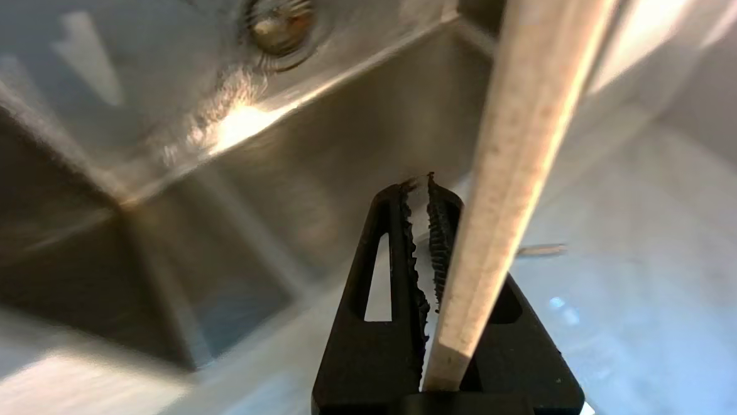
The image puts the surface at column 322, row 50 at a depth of 18.4 in.
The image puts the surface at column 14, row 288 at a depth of 8.3 in.
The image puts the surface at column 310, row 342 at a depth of 16.9 in.
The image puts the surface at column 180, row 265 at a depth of 15.9 in.
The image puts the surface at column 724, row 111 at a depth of 20.3 in.
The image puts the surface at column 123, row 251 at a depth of 14.8 in.
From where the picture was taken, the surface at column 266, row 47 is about 16.6 in away.
